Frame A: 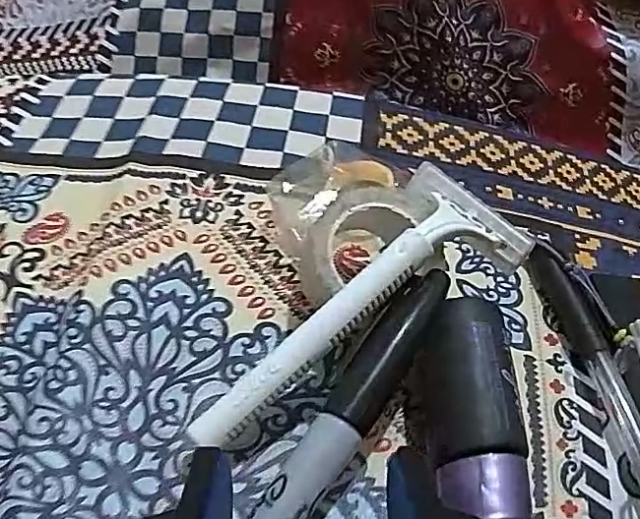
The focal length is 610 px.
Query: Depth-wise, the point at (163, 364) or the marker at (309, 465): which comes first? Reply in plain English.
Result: The marker at (309, 465) is the nearer one.
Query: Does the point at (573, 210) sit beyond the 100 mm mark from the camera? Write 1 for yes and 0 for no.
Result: 1
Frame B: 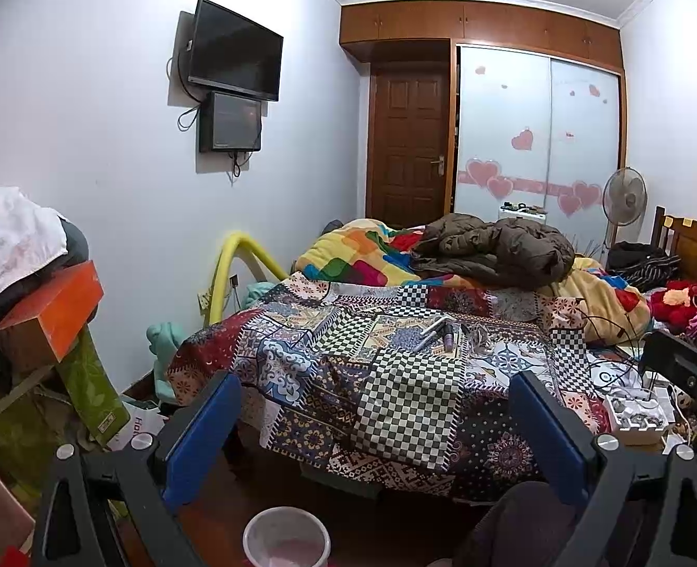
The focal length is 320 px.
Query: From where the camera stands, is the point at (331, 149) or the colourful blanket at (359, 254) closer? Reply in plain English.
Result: I'd say the colourful blanket at (359, 254).
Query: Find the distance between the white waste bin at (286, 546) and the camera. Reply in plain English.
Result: Roughly 584 mm from the viewpoint.
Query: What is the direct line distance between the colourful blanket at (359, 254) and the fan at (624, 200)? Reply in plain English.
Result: Just about 1862 mm.
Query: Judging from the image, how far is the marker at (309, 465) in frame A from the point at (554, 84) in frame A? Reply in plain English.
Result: They're about 281 mm apart.
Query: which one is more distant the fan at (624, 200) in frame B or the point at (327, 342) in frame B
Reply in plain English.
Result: My answer is the fan at (624, 200) in frame B.
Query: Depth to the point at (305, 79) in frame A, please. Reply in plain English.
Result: Looks like 335 mm.
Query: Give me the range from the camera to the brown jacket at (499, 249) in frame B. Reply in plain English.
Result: Approximately 888 mm.
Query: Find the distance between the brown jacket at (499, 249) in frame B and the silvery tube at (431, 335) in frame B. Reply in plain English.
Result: Estimated: 385 mm.
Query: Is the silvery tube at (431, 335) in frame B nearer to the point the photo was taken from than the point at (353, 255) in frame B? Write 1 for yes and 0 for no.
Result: 1
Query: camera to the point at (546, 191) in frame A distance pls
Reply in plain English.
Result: Somewhere near 233 mm.
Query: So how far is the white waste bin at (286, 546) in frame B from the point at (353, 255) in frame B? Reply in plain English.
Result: They're about 986 mm apart.
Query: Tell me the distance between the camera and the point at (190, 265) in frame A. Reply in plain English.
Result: Its depth is about 183 mm.
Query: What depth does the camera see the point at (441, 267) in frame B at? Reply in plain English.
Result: It's about 1039 mm away.
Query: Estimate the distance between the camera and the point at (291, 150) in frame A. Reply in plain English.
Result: The point at (291, 150) in frame A sits about 225 mm away.
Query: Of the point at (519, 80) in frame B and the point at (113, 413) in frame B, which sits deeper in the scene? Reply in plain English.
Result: The point at (519, 80) in frame B is farther.
